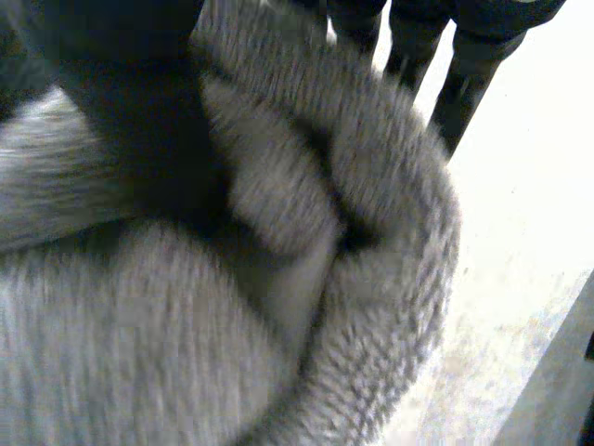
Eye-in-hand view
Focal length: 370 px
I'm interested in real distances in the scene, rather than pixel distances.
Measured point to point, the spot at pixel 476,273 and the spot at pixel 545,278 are 216 mm apart.
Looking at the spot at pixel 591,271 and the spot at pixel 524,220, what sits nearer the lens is the spot at pixel 524,220.
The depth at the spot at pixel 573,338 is 856 mm.
